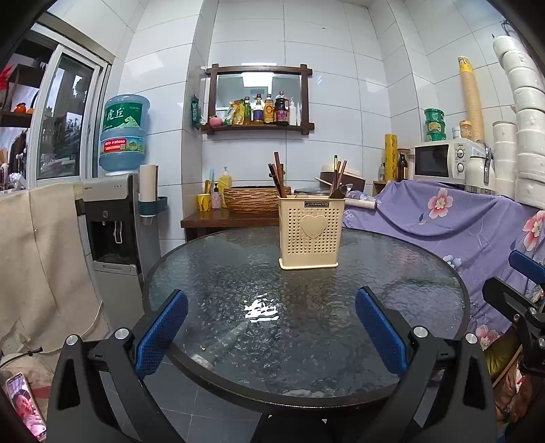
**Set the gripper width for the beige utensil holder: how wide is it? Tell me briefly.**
The beige utensil holder: about 134 millimetres.

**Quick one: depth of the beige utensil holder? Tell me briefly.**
427 millimetres.

